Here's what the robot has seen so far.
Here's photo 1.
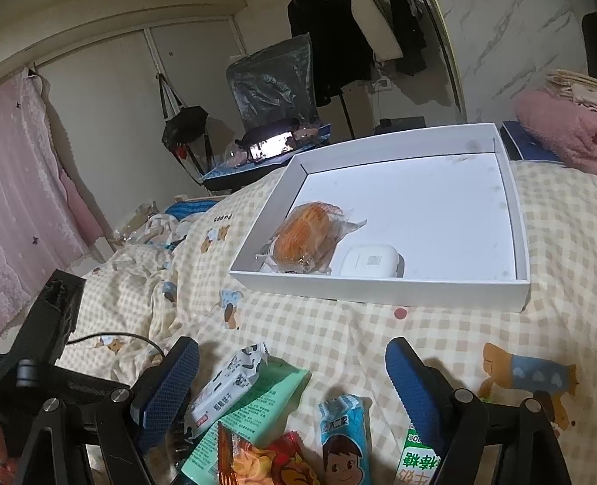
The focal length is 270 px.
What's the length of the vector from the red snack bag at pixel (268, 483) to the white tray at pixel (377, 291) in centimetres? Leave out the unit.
14.6

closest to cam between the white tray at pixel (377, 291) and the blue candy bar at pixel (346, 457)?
blue candy bar

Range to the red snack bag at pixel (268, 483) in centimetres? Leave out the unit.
10.1

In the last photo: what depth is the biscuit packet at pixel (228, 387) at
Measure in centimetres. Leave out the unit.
17.3

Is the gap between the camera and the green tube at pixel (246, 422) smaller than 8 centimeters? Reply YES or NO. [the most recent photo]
NO

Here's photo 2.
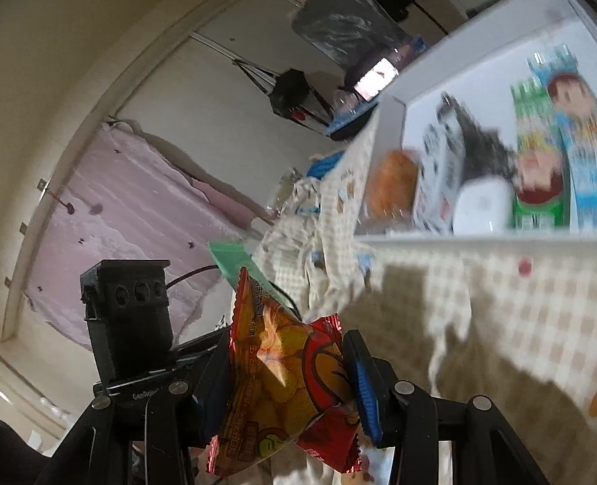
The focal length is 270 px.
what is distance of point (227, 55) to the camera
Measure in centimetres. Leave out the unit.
141.5

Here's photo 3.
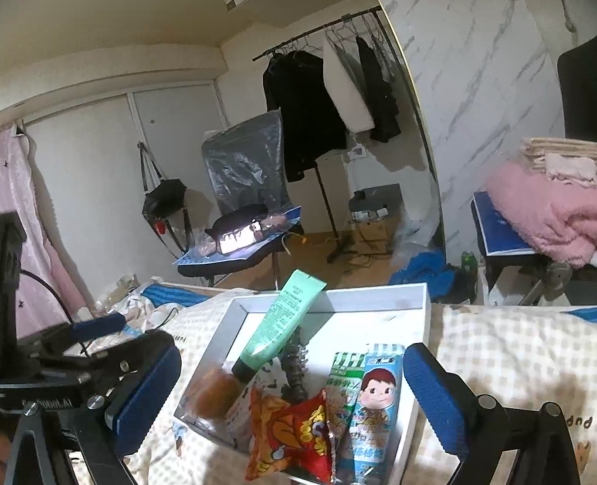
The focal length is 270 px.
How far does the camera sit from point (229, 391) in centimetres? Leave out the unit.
25.8

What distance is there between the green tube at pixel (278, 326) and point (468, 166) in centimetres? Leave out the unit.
105.4

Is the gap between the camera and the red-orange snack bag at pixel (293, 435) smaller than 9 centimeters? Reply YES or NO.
NO

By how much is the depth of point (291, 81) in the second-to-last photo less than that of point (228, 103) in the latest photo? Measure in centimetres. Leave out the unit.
59.3

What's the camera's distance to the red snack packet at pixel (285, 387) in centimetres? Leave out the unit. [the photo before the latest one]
8.5

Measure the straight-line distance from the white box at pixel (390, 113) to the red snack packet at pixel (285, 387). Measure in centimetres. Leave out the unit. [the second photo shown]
30.8

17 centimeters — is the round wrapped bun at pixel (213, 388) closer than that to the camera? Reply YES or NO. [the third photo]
NO

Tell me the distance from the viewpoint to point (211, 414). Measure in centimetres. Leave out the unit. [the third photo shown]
23.9

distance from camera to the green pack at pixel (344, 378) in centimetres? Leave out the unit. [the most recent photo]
22.9

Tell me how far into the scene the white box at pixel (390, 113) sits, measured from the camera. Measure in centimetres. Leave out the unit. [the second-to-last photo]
28.2

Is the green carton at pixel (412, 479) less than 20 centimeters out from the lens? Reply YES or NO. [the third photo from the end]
YES

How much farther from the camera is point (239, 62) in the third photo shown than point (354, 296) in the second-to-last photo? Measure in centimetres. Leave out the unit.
147.7

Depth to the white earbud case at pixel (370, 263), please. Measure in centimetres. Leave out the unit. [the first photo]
20.2

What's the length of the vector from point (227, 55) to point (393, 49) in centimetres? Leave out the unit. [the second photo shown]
120.9

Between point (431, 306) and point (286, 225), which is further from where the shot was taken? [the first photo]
point (286, 225)

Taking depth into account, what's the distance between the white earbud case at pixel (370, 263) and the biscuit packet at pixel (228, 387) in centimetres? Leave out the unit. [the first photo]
14.3

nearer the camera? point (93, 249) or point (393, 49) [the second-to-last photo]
point (393, 49)

